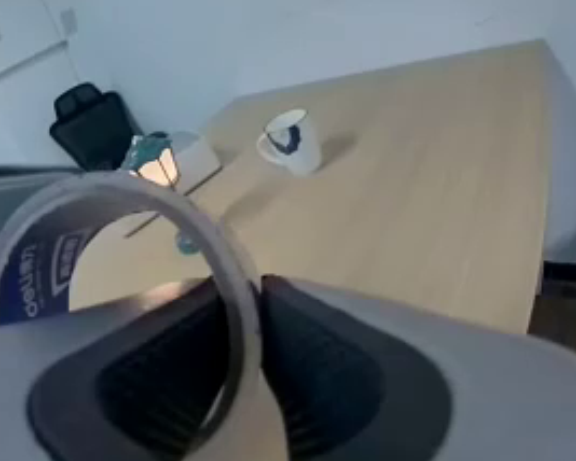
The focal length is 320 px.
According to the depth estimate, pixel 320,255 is 400 mm from the camera.
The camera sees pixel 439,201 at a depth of 375 mm.
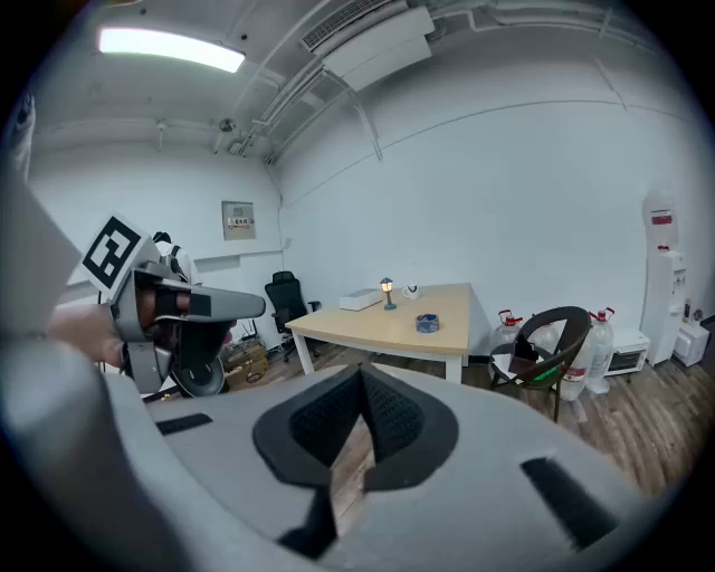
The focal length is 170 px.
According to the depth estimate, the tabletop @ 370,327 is 763 mm from the camera.
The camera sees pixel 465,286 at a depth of 1141 mm.
